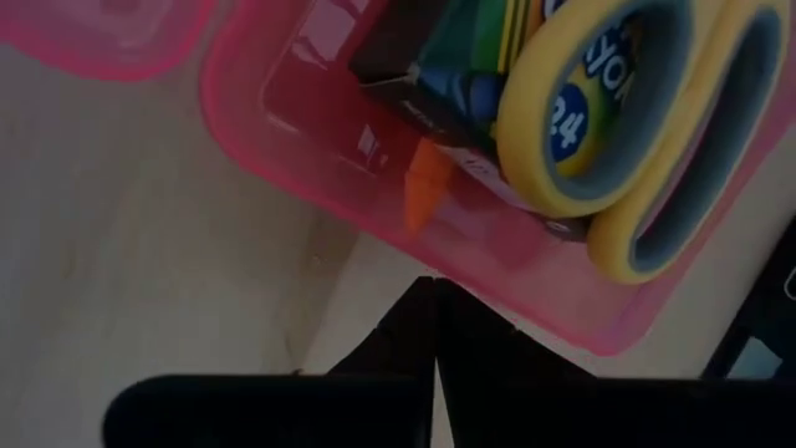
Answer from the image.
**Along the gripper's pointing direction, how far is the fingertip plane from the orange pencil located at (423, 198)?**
About 2.0 cm

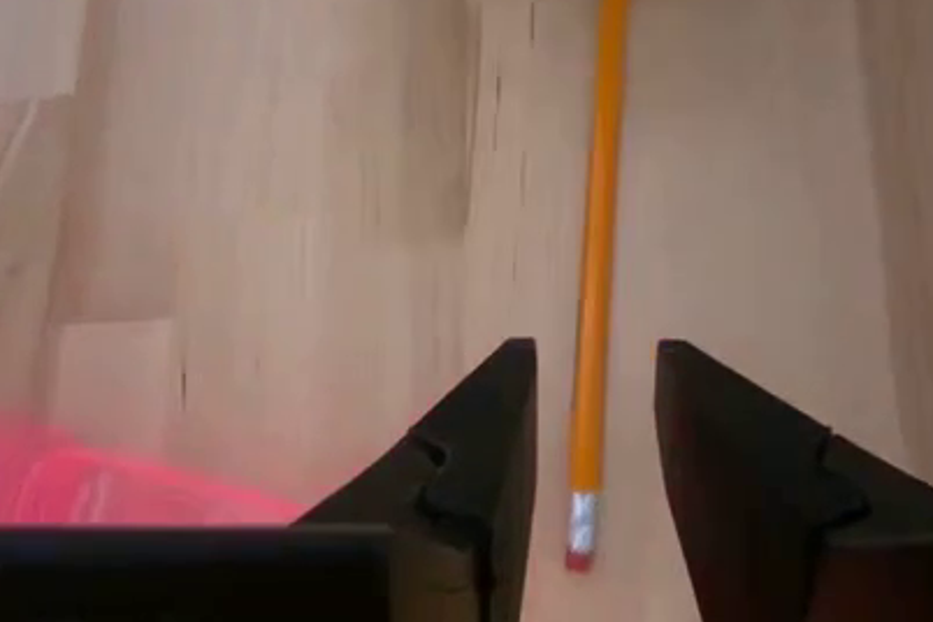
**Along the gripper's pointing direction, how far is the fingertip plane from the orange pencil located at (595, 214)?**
About 10.1 cm

